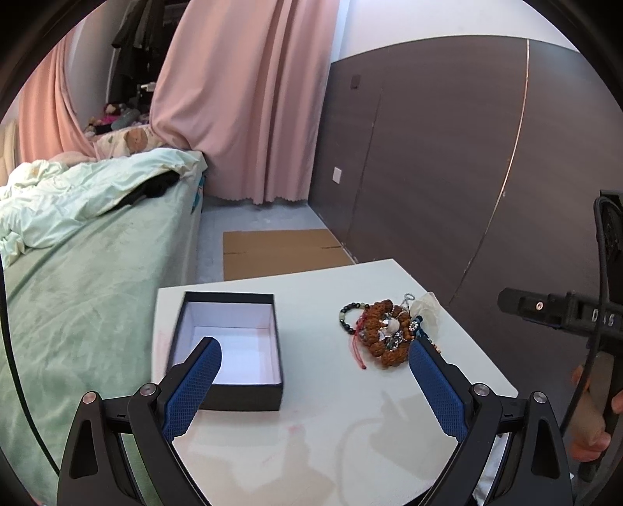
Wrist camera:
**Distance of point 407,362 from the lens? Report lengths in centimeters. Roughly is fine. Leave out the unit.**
28

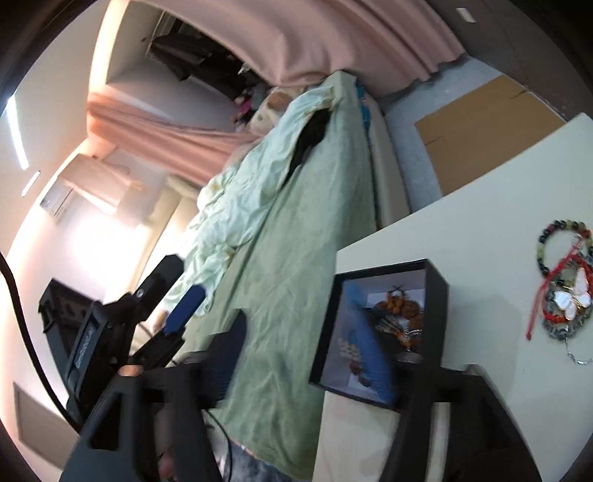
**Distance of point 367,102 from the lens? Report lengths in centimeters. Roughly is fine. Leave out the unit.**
96

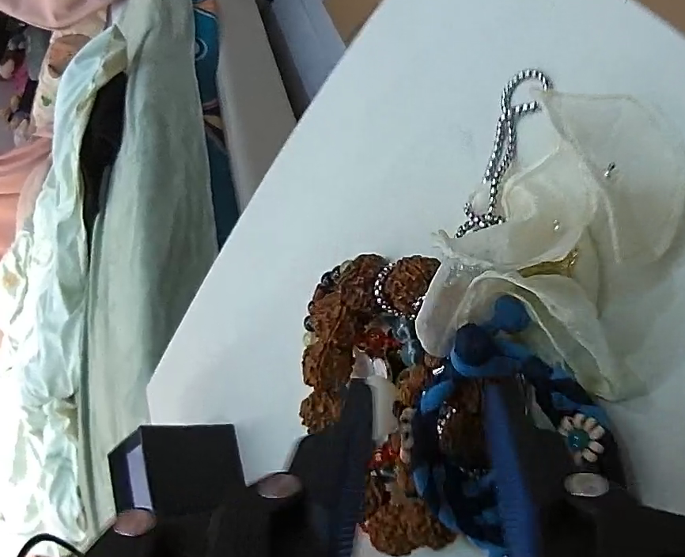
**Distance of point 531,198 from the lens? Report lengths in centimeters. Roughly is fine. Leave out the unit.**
12

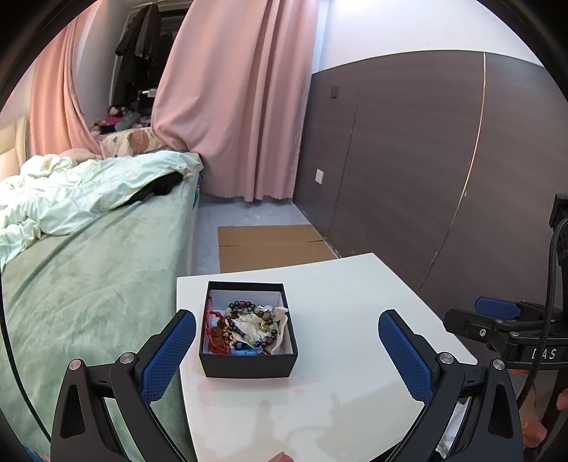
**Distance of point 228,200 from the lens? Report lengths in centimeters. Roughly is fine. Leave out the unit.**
180

